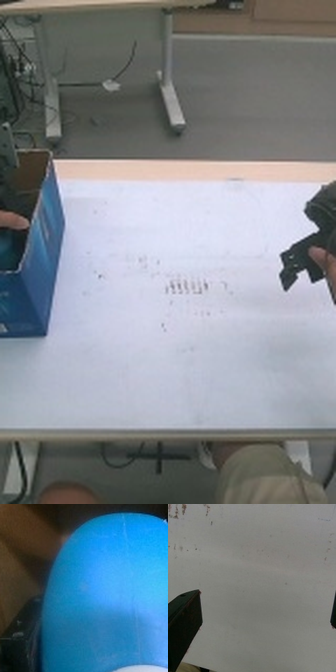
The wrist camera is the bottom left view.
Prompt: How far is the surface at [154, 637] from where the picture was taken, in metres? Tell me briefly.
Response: It's about 0.068 m away.

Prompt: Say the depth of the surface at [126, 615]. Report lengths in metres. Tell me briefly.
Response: Approximately 0.070 m.

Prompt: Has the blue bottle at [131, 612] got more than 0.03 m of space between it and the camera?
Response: Yes.

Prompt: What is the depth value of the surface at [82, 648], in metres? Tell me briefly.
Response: 0.071 m.

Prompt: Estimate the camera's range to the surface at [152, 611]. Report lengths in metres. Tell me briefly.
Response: Somewhere near 0.070 m.

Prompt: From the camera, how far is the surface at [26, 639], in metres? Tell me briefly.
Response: It's about 0.071 m away.

